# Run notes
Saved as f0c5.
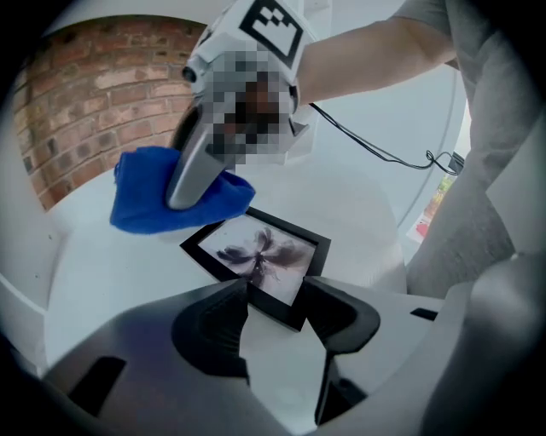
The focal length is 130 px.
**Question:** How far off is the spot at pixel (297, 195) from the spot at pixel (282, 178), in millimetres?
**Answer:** about 88mm

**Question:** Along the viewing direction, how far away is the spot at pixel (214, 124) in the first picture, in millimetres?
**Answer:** about 82mm

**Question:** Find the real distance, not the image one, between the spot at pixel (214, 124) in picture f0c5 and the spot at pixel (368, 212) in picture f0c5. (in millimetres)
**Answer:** about 284mm

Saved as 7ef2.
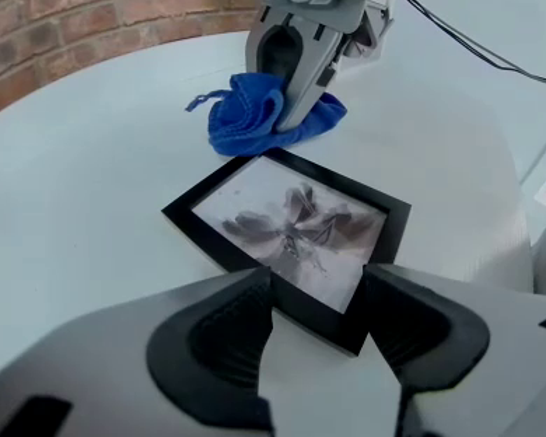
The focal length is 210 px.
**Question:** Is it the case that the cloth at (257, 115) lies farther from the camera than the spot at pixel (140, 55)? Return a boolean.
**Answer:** false

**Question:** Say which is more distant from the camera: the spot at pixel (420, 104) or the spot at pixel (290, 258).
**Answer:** the spot at pixel (420, 104)

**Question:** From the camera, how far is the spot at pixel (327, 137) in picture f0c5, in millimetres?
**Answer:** about 544mm

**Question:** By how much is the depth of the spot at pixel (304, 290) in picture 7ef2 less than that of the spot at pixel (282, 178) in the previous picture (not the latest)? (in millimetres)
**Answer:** 201mm

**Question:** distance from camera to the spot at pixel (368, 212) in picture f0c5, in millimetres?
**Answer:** about 226mm

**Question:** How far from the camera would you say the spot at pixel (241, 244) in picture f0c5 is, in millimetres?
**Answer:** about 146mm

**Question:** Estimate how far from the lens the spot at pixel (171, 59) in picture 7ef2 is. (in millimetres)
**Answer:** about 320mm

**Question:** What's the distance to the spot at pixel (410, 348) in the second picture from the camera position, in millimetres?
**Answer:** about 71mm

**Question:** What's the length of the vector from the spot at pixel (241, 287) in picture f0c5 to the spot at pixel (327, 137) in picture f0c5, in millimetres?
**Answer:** about 699mm

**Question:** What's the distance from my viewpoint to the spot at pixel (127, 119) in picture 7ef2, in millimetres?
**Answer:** about 272mm

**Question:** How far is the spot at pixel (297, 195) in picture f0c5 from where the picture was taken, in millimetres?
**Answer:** about 255mm

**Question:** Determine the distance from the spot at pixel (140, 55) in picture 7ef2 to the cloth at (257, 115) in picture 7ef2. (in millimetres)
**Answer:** about 335mm

